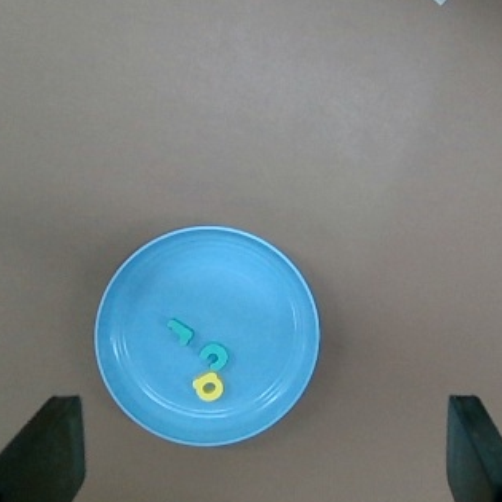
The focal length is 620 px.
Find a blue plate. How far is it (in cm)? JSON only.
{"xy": [207, 321], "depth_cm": 56.7}
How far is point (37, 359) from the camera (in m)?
0.562
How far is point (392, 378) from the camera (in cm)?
58.7
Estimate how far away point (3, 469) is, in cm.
11.5
